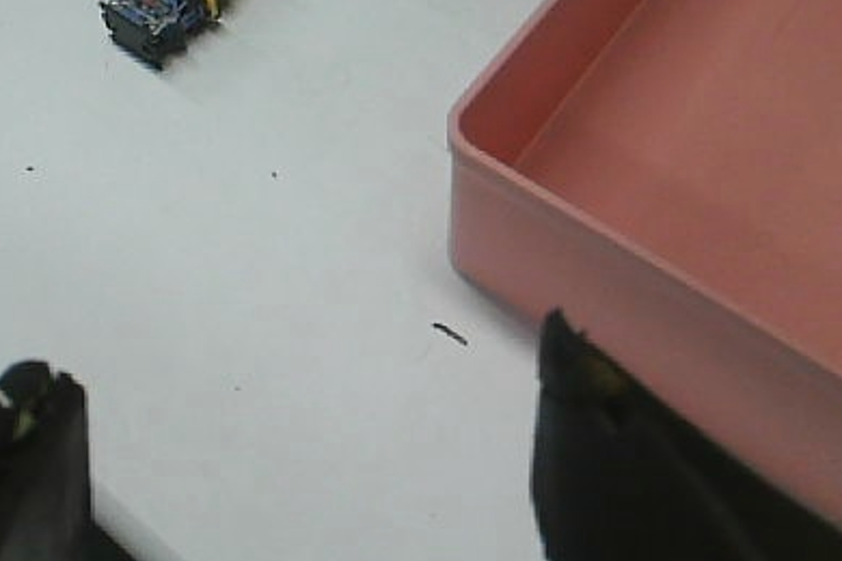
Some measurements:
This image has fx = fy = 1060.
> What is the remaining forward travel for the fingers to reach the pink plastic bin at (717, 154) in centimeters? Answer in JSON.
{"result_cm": 32.9}
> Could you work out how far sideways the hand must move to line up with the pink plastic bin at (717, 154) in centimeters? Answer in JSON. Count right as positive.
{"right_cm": 18.0}
